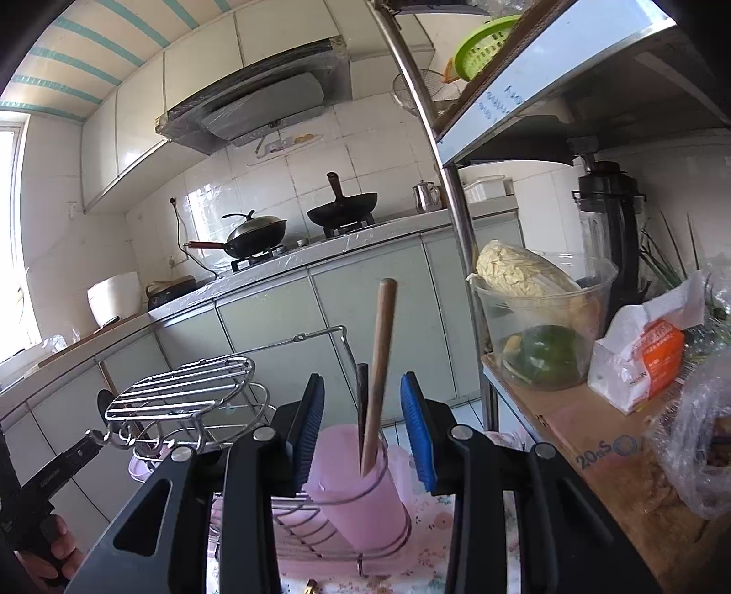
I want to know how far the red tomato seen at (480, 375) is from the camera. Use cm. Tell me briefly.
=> I don't see a red tomato.
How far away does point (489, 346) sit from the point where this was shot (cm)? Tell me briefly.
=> It's roughly 49.2 cm from the lens.
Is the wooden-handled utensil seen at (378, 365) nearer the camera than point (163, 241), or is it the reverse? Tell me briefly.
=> It looks like the wooden-handled utensil seen at (378, 365) is nearer.
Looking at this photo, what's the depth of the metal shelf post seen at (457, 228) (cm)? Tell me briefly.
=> 45.4 cm.
